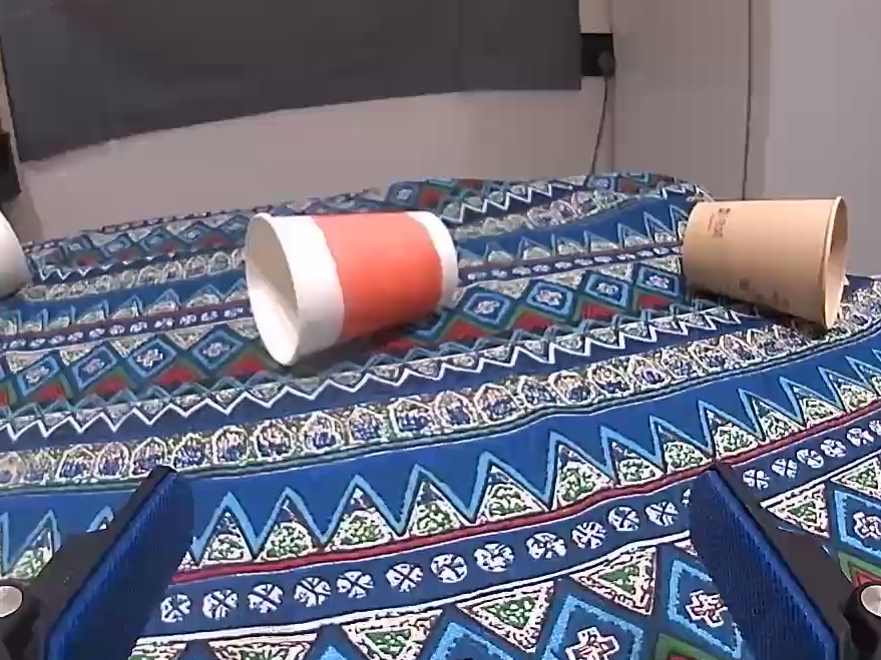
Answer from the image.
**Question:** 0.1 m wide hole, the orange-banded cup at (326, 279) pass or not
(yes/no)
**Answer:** yes

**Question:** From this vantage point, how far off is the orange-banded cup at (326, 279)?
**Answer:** 26.5 cm

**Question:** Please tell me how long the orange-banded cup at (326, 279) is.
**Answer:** 11.1 cm

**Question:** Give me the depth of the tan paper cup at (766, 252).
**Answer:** 28.7 cm

